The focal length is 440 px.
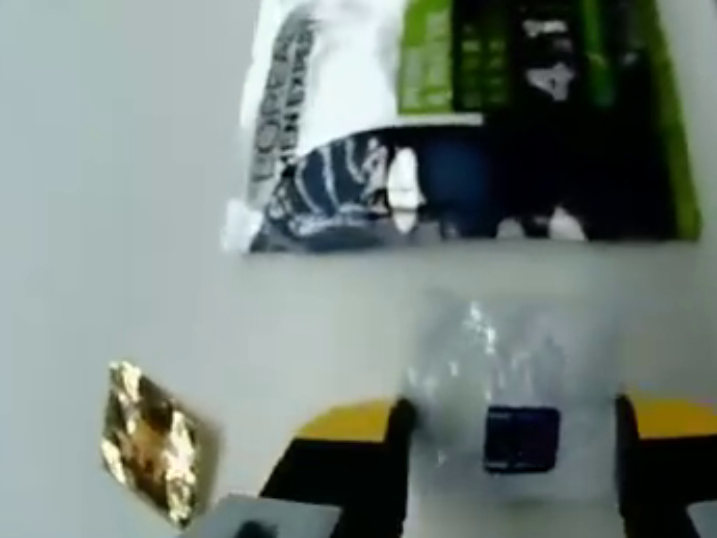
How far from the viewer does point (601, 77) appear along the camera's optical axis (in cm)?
11.6

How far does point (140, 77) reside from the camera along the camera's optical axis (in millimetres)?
185

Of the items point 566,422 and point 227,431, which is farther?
point 227,431

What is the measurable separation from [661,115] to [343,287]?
0.385 ft

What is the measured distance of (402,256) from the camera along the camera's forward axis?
0.134 m

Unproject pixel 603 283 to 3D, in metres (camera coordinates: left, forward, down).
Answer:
(-0.071, 0.115, 0.006)

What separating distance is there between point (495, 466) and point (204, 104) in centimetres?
16.9

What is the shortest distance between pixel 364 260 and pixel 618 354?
0.270 feet

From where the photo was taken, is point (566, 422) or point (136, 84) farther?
point (136, 84)

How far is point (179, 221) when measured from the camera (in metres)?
0.165

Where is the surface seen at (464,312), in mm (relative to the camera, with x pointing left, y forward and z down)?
(-31, 127, 13)

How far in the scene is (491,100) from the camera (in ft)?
0.415

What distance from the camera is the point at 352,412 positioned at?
105mm

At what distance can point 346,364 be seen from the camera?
0.138 m

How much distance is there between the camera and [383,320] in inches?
5.31

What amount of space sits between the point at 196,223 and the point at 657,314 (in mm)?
162
